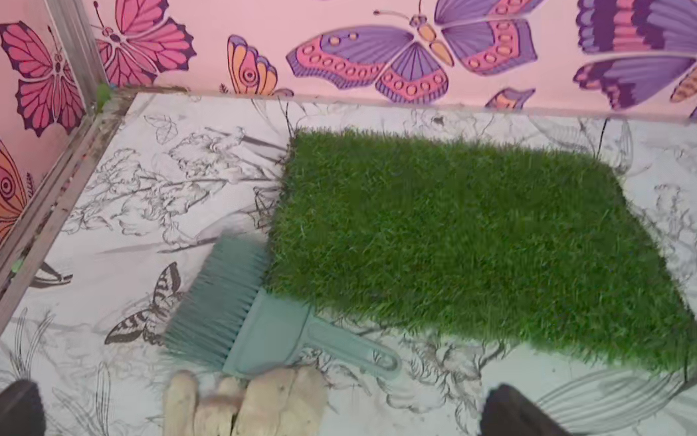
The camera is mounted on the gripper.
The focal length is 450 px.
Does pixel (617, 100) appear closer to the camera than pixel (654, 373) in this picture? No.
What is the true 3D distance from pixel (234, 324) to the teal brush at (235, 316)? Roughly is fine. Around 7 millimetres.
Please compare the teal brush at (235, 316) and pixel (191, 48) and say which is nearer to the camera. The teal brush at (235, 316).
Report the depth value at pixel (532, 356). Roughly is fine. Around 419 millimetres.
What's the 3D distance pixel (532, 356) to pixel (325, 371)? Roughly is fine. Around 171 millimetres.
